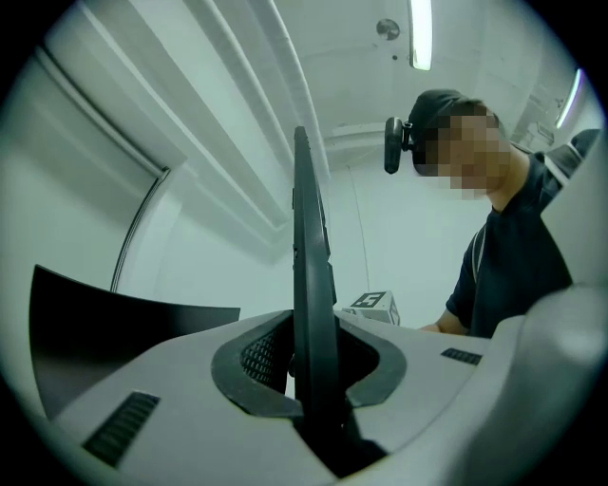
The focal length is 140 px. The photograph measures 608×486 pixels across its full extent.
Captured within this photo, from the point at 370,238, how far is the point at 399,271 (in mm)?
384

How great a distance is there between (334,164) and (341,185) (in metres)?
0.423

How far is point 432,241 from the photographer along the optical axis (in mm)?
1086

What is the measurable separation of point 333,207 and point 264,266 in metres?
0.927

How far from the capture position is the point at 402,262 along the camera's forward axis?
111.3cm

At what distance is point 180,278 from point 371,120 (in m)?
2.133

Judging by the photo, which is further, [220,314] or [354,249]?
[354,249]

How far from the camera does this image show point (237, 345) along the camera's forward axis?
6.1cm

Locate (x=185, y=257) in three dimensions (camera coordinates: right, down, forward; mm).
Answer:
(-539, 68, 544)

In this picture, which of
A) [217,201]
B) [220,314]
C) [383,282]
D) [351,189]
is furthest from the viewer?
[351,189]

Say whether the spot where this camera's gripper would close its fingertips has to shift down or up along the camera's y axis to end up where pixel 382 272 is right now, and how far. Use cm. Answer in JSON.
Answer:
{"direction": "down", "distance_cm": 20.3}

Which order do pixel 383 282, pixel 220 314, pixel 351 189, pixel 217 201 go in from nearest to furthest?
pixel 220 314, pixel 217 201, pixel 383 282, pixel 351 189

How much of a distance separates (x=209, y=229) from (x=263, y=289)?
66.5 centimetres

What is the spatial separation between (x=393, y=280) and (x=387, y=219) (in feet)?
1.932

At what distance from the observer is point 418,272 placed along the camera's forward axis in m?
1.040

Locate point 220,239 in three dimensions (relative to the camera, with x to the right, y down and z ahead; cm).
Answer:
(-48.5, -1.9, 76.9)

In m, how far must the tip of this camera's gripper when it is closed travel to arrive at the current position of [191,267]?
0.705

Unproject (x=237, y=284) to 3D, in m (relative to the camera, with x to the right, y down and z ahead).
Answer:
(-0.430, 0.265, 0.852)

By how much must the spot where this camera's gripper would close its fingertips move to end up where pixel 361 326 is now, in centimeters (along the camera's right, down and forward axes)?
(2.7, -0.2, -3.1)

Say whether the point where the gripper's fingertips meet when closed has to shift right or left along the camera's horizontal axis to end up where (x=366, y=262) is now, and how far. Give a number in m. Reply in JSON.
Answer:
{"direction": "right", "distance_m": 0.530}

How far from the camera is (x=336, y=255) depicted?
4.184ft

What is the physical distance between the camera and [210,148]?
64.1cm

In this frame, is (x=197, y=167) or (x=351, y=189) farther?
(x=351, y=189)

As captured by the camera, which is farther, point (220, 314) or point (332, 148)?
point (332, 148)

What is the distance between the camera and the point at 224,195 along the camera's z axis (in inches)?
31.94

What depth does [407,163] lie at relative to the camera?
1.465 metres

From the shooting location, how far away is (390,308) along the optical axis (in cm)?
17.6
